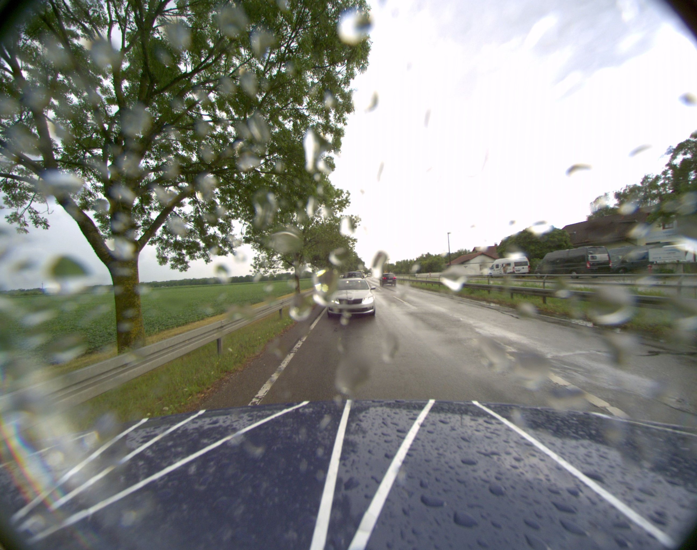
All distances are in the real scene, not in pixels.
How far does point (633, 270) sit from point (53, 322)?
5144 centimetres

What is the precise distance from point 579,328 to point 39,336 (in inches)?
988

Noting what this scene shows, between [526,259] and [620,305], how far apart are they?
27.4 meters

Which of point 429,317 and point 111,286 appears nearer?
point 111,286

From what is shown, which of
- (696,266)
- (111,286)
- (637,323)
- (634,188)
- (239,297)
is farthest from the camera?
(634,188)

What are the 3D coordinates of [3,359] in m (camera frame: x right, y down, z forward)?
(-13.48, 3.19, 9.54)

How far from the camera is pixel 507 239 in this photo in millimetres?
36512

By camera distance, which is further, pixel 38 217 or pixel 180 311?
pixel 180 311

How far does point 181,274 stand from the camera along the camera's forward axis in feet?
36.8

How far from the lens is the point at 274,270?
3001 centimetres

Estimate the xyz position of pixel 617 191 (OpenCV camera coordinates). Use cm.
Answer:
(5521, -1774, 5046)

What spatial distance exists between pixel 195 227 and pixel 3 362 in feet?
27.5

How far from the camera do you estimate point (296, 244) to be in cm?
2441

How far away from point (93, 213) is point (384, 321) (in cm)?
1188

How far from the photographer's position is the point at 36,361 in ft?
31.5

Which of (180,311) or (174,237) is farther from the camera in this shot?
(180,311)

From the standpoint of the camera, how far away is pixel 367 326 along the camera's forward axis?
25.6 feet

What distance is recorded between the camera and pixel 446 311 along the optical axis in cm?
1007

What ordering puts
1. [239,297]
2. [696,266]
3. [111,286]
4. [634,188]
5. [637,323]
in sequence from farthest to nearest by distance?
[634,188], [239,297], [696,266], [637,323], [111,286]

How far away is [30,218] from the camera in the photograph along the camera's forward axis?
7.80 m

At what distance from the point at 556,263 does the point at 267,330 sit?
29.5 metres

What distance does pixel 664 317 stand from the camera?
6876 millimetres

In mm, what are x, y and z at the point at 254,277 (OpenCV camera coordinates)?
(-9484, -13, 24354)
